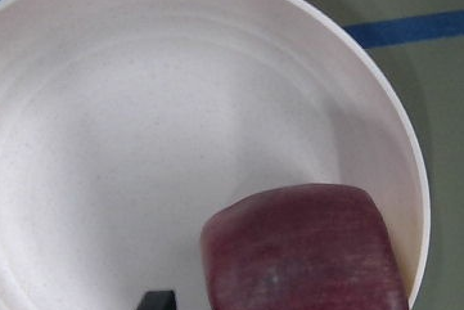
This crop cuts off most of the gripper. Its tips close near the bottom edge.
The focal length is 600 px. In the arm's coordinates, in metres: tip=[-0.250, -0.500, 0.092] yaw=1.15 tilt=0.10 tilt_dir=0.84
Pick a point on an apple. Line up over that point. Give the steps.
Apple: at (306, 290)
Where the gripper would land: (345, 268)
Gap right in the image ≈ -0.012 m
Gap up in the image ≈ -0.007 m
Image right, in the arm's axes = (cos(yaw), sin(yaw)) = (cos(1.15), sin(1.15)) = (0.408, 0.913)
Image up, in the arm's axes = (-sin(yaw), cos(yaw)) = (-0.913, 0.408)
Move = gap right * image right + gap up * image up = -0.012 * (0.408, 0.913) + (-0.007) * (-0.913, 0.408) = (0.001, -0.014) m
Target = tip + move = (-0.250, -0.500) + (0.001, -0.014) = (-0.249, -0.514) m
Length of the move = sqrt(0.001^2 + (-0.014)^2) = 0.014 m
Lined up before the move (within 0.02 m)? 0.014 < 0.02, so yes
